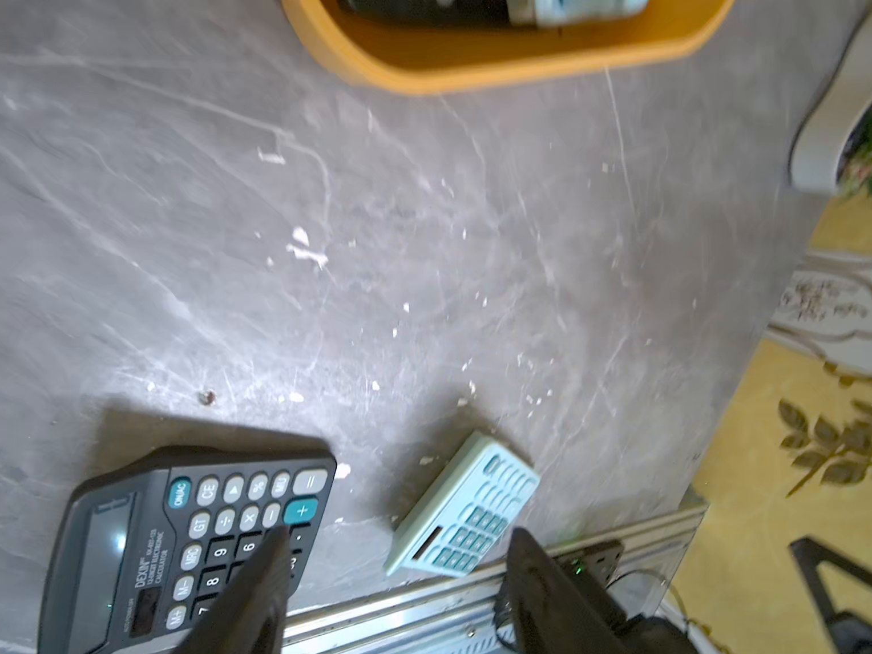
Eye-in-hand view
Q1. Rebuilding this photo as paper cutout layers, should the pale blue calculator @ 483,488 be placed in front of the black calculator @ 164,526?
A1. no

Q2. If a card slides sideways across the lens and the pale blue calculator @ 483,488 is still visible after the black calculator @ 164,526 is hidden, which side did the card come from, left or right?
A2. left

Q3. Should the photographer's focus distance for the black calculator @ 164,526 be set nearer or farther compared with that for the pale blue calculator @ 483,488?
A3. nearer

Q4. Coming at the pale blue calculator @ 483,488 from the side nearest the gripper: is that from the left or right in the image?
A4. left

Q5. If this image were displayed normally, would the black calculator @ 164,526 show up on the right or left half?
A5. left

